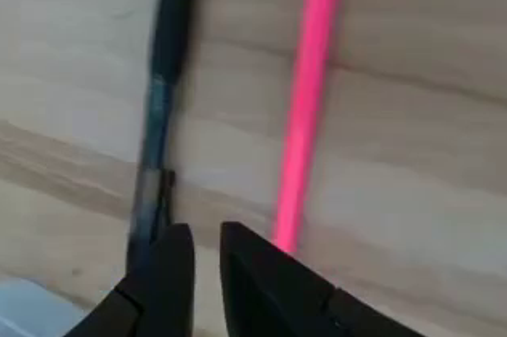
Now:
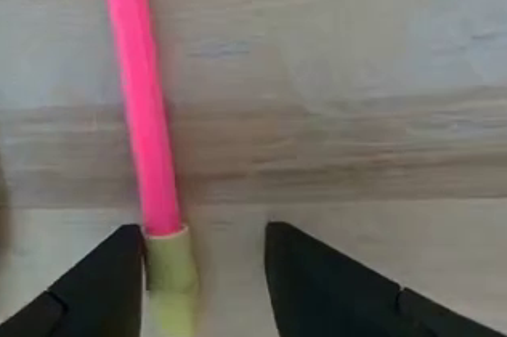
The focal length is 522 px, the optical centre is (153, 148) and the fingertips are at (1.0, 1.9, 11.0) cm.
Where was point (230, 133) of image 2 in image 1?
[337, 249]
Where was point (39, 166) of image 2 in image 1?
[210, 223]
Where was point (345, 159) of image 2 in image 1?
[405, 285]
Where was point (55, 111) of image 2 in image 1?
[228, 197]
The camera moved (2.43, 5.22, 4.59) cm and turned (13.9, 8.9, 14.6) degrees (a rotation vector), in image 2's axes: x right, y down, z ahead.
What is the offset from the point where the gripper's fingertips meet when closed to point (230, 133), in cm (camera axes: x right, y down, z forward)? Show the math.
Same point in image 1: (337, 249)
Lens distortion: small
Corrected for the turn = (337, 249) rotated by (-13.9, -8.9, -14.6) degrees = (295, 338)
Disparity in y = 338 − 133 = 205 px
Pixels from centre = 338 − 148 = 190 px
Depth = (focal length × move down − pixels from centre × move ahead) ÷ disparity = (522 × 5.22 − 190 × 4.59) ÷ 205 = (2724.84 − 872.1) ÷ 205 = 1852.74 ÷ 205 = 9.0 cm
Right of the camera = (x − centre x) × depth ÷ focal length = (230 − 153) × 9.0 ÷ 522 = 1.3 cm
Down from the camera = (y − centre y) × depth ÷ focal length = (133 − 148) × 9.0 ÷ 522 = -0.3 cm
Offset = (right, down, depth) − fingertips = (1.3, -0.3, 9.0) − (1.0, 1.9, 11.0) = (0.3, -2.2, -2.0) cm
Between the fingers? no
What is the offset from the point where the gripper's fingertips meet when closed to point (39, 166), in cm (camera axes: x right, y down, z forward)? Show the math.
Same point in image 1: (210, 223)
Lens distortion: small
Corrected for the turn = (210, 223) rotated by (-13.9, -8.9, -14.6) degrees = (165, 350)
Disparity in y = 350 − 166 = 184 px
Pixels from centre = 350 − 148 = 202 px
Depth = (focal length × move down − pixels from centre × move ahead) ÷ disparity = (522 × 5.22 − 202 × 4.59) ÷ 184 = (2724.84 − 927.18) ÷ 184 = 1797.66 ÷ 184 = 9.8 cm
Right of the camera = (x − centre x) × depth ÷ focal length = (39 − 153) × 9.8 ÷ 522 = -2.1 cm
Down from the camera = (y − centre y) × depth ÷ focal length = (166 − 148) × 9.8 ÷ 522 = 0.3 cm
Offset = (right, down, depth) − fingertips = (-2.1, 0.3, 9.8) − (1.0, 1.9, 11.0) = (-3.1, -1.6, -1.2) cm
Between the fingers? no
